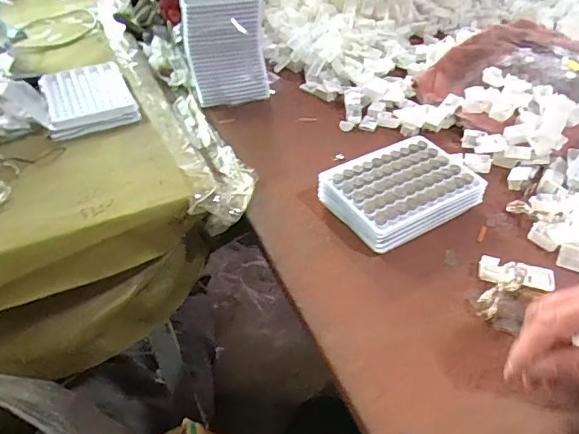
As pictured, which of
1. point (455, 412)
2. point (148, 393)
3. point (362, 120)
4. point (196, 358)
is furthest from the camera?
point (196, 358)

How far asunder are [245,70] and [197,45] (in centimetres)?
6.5

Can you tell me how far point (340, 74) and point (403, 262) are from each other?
0.324 meters

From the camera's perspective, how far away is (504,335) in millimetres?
347

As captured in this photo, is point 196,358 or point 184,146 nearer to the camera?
point 184,146

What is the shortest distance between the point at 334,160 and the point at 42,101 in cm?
32.7

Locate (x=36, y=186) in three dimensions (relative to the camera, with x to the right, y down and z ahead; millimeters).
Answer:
(-234, -28, 429)

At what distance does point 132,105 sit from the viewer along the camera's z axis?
0.509 m

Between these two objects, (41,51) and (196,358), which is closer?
(41,51)

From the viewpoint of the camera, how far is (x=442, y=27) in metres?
0.764

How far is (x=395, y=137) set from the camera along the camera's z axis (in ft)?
1.808

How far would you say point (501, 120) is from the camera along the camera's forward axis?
515 mm

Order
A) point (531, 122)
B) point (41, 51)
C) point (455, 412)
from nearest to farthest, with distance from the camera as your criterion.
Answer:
1. point (455, 412)
2. point (531, 122)
3. point (41, 51)

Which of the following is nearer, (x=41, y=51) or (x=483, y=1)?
(x=41, y=51)

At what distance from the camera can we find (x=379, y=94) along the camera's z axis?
58.6cm

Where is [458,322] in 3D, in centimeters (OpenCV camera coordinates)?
(13.0, 8.1, 36.0)

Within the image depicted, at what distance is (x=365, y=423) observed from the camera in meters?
0.303

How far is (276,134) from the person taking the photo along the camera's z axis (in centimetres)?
55.8

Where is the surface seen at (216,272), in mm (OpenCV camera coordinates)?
(-168, 129, 1076)

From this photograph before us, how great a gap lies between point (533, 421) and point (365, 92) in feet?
1.315

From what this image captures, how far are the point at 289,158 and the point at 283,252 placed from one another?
14.6 centimetres

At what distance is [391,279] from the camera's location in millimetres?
392

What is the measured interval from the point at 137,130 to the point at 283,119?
17.7cm
